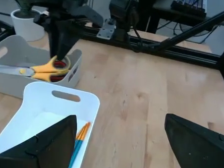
Estimate the camera's range to the grey tray at x=3, y=79. ~33.9 cm
